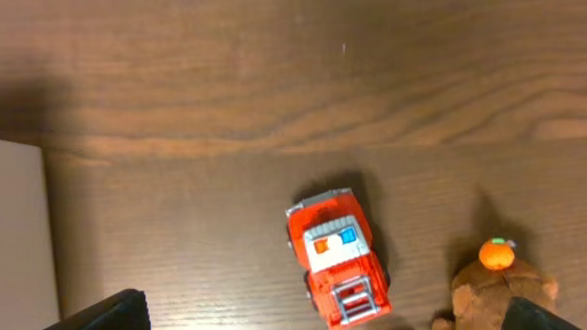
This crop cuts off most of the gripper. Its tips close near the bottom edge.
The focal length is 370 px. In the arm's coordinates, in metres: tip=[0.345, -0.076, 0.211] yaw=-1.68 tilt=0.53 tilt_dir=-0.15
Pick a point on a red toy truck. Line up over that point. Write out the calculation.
Red toy truck: pixel (329, 231)
Going straight down, the gripper lands at: (315, 263)
Gap right in the picture ~ 0.010 m
Gap up in the picture ~ 0.021 m
Picture right, in the arm's axes = (cos(yaw), sin(yaw)) = (cos(-1.68), sin(-1.68)) = (-0.109, -0.994)
Picture up, in the arm's axes = (-sin(yaw), cos(yaw)) = (0.994, -0.109)
Move = gap right * picture right + gap up * picture up = 0.010 * (-0.109, -0.994) + 0.021 * (0.994, -0.109) = (0.020, -0.012) m
New position = tip + move = (0.345, -0.076) + (0.020, -0.012) = (0.365, -0.088) m
Distance to move = sqrt(0.020**2 + (-0.012)**2) = 0.023 m
Lined up to begin with (within 0.02 m)? 0.023 >= 0.02, so no
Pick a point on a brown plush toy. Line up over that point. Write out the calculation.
Brown plush toy: pixel (499, 276)
Going straight down, the gripper lands at: (315, 263)
Gap right in the picture ~ 0.134 m
Gap up in the picture ~ -0.011 m
Picture right, in the arm's axes = (cos(yaw), sin(yaw)) = (cos(-1.68), sin(-1.68)) = (-0.109, -0.994)
Picture up, in the arm's axes = (-sin(yaw), cos(yaw)) = (0.994, -0.109)
Move = gap right * picture right + gap up * picture up = 0.134 * (-0.109, -0.994) + (-0.011) * (0.994, -0.109) = (-0.026, -0.132) m
New position = tip + move = (0.345, -0.076) + (-0.026, -0.132) = (0.319, -0.208) m
Distance to move = sqrt((-0.026)**2 + (-0.132)**2) = 0.135 m
Lined up to begin with (within 0.02 m)? 0.135 >= 0.02, so no
